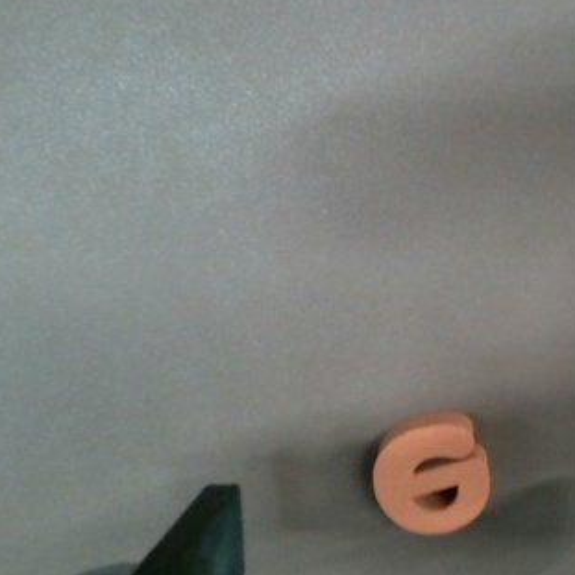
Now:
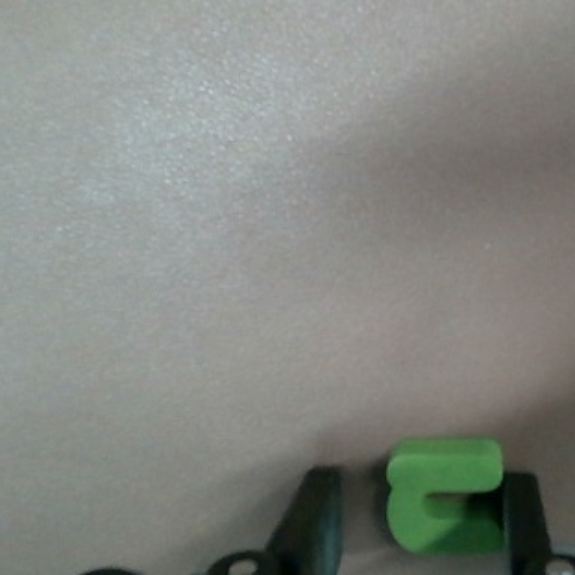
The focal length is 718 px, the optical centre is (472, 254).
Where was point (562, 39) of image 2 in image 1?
[139, 513]
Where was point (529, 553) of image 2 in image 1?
on the gripper
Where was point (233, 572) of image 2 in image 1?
on the gripper
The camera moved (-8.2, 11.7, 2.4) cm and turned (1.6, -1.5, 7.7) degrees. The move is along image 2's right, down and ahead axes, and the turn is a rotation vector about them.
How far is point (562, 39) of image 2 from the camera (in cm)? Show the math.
In image 1: (139, 513)
Lens distortion: small
Without the rotation = (139, 513) rotated by (-1.6, 1.5, -7.7) degrees = (197, 574)
Parallax in y = 574 - 39 = 535 px
Pixels from centre = 574 - 254 = 320 px
Depth = (focal length * move down - pixels from centre * move ahead) / parallax = (718 * 11.7 - 320 * 2.4) / 535 = (8400.6 - 768) / 535 = 7632.6 / 535 = 14.3 cm
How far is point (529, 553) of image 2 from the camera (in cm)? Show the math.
In image 1: it moves with the camera, so can't triangulate
Estimated depth: about 12.4 cm
